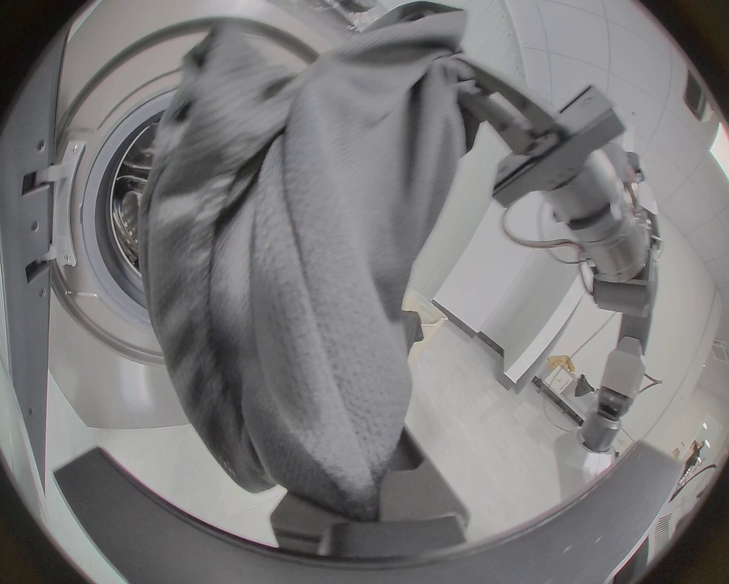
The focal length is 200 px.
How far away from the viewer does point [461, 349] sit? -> roughly 1.67 m
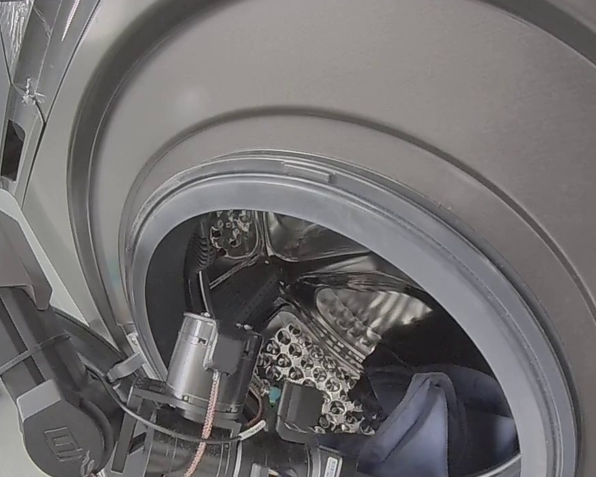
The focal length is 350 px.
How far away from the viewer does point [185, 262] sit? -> roughly 0.29 m
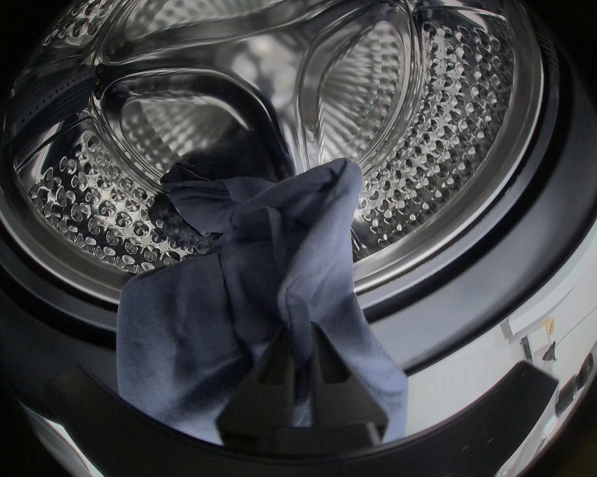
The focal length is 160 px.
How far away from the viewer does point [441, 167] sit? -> roughly 0.18 m
